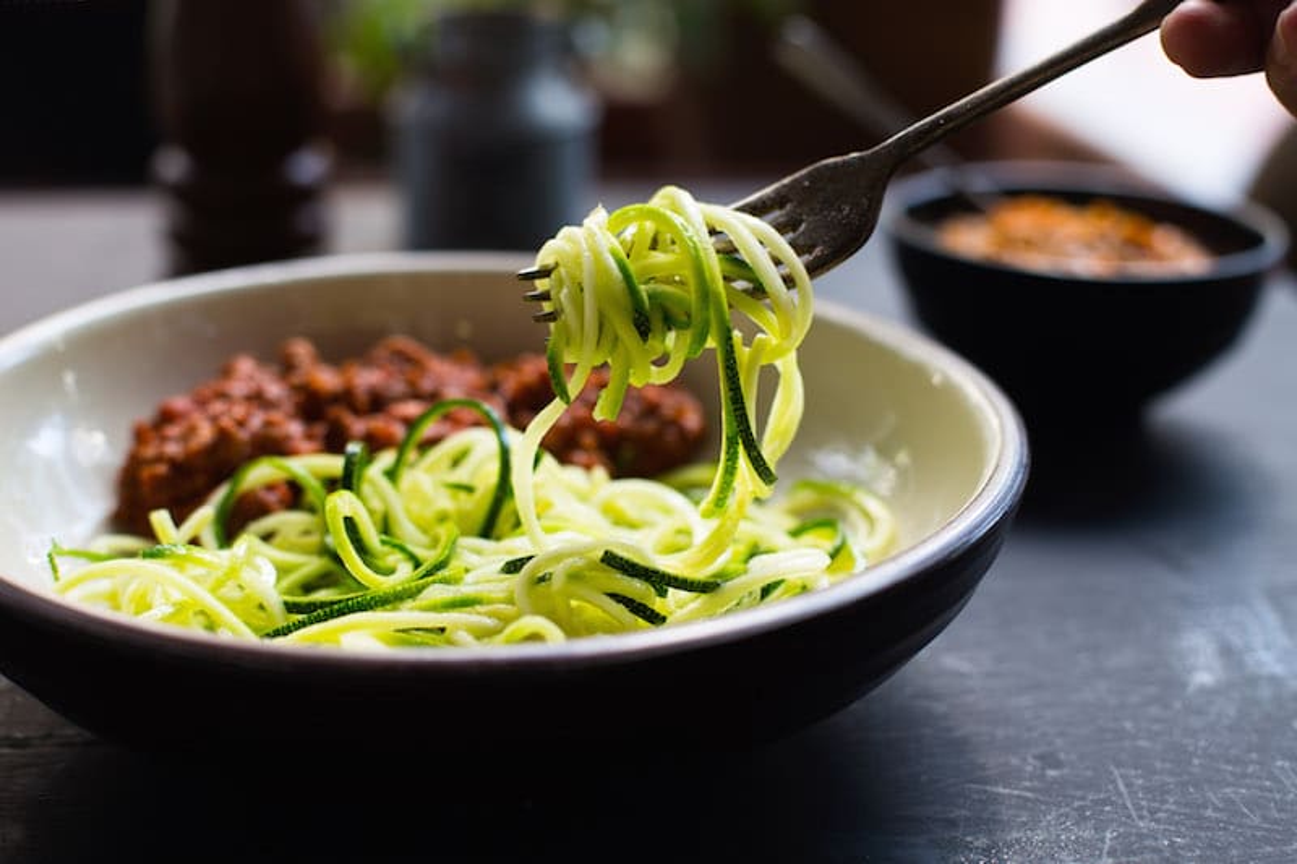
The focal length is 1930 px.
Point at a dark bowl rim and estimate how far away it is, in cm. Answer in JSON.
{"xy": [1083, 183], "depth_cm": 63.8}
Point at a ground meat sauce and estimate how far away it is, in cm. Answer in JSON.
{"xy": [376, 419], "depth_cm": 47.2}
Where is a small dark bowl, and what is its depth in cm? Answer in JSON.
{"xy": [1082, 315], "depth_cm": 52.1}
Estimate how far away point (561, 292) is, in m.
0.41
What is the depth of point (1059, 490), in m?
0.52
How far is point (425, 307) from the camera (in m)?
0.51
